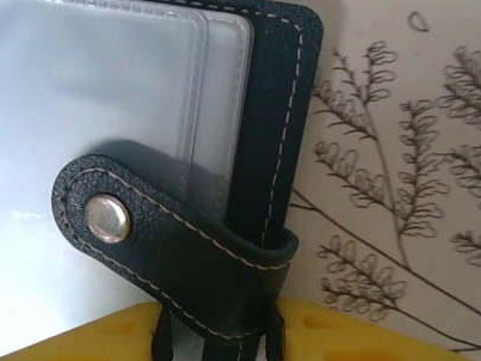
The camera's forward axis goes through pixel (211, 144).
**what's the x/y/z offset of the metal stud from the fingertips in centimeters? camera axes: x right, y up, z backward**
-2.0, 2.2, 0.8

